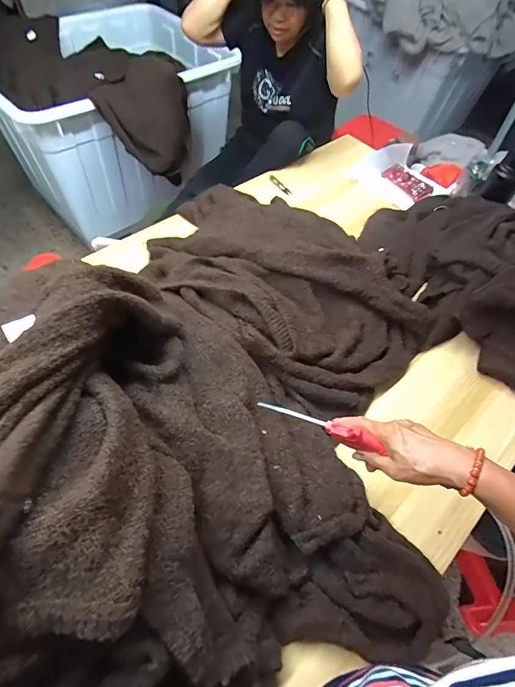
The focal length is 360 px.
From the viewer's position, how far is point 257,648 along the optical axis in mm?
476

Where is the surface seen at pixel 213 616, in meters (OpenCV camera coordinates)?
(-0.054, 0.332, 0.443)

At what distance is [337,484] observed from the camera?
568 millimetres

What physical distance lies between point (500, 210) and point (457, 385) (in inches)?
16.91

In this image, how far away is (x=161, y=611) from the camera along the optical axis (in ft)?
1.28

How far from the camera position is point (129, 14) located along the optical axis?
5.714ft

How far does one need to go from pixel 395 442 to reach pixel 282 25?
3.796 ft

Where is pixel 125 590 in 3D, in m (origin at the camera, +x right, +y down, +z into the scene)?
(-0.129, 0.241, 0.354)

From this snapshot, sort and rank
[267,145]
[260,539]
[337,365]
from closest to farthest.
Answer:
[260,539]
[337,365]
[267,145]

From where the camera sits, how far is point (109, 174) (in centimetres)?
144.5

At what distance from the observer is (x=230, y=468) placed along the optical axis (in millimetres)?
513

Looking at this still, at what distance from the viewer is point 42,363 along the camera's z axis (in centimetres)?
36.9

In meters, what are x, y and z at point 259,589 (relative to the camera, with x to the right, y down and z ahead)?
(0.002, 0.343, 0.509)

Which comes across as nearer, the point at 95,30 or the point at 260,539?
the point at 260,539

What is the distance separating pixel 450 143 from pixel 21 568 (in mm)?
1753

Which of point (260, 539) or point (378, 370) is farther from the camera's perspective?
point (378, 370)

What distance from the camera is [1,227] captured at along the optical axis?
6.624 ft

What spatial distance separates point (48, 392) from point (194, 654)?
0.32 metres

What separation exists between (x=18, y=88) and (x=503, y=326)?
1.86 m

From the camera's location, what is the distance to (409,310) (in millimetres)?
776

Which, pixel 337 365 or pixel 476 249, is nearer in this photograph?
pixel 337 365

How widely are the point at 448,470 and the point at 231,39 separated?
1.34 metres

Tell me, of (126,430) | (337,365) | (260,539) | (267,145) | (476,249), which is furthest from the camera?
(267,145)
